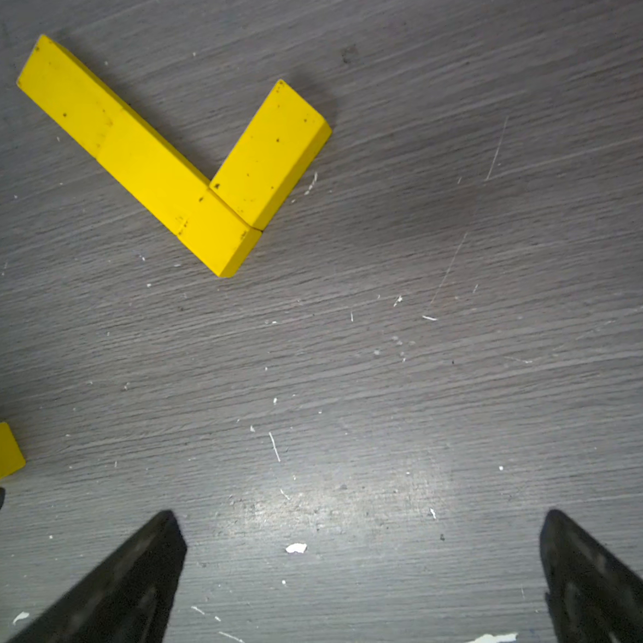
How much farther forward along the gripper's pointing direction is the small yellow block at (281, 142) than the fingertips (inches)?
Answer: About 5.2 inches along the axis.
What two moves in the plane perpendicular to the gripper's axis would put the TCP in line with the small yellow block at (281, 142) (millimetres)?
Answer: It's 44 millimetres to the left and 79 millimetres up in the gripper's frame.
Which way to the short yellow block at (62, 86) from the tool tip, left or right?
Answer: left
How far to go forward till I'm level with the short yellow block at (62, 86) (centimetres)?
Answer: Still 16.3 centimetres.
